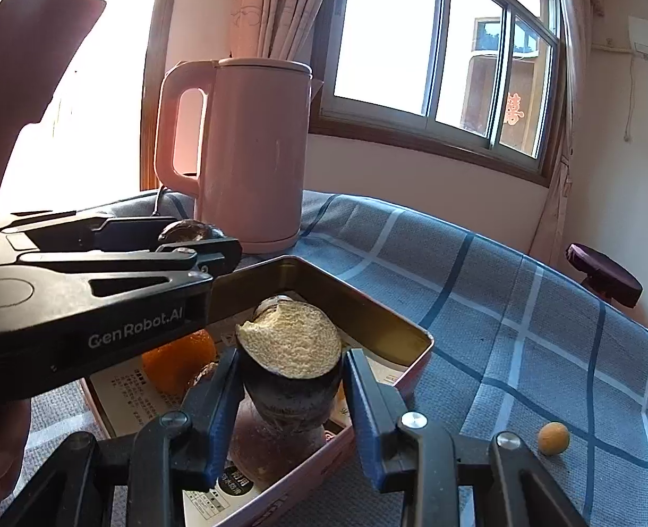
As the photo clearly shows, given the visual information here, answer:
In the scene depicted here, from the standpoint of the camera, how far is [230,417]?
3.46 inches

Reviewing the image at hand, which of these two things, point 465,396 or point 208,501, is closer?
point 208,501

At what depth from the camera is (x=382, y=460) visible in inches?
2.62

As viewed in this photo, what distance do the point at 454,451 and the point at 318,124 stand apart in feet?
3.819

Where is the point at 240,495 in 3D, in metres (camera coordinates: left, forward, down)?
(0.040, 0.133, 0.119)

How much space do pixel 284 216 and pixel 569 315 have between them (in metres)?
0.370

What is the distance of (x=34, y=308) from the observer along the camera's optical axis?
1.97 inches

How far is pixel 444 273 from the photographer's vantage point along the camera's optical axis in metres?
0.376

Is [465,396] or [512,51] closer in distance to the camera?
[465,396]

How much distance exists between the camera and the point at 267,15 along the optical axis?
2.482 ft

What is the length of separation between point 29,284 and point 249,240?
323 millimetres

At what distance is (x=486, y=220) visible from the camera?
1.718 metres

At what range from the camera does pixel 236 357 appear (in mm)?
107

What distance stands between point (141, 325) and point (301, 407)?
0.058 m

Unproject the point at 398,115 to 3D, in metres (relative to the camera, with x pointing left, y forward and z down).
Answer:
(-0.330, 1.272, -0.632)

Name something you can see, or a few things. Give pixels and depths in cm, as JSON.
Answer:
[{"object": "tray", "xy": [393, 327], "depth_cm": 23.3}]

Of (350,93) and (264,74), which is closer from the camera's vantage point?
(264,74)

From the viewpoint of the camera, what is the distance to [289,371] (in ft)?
0.320
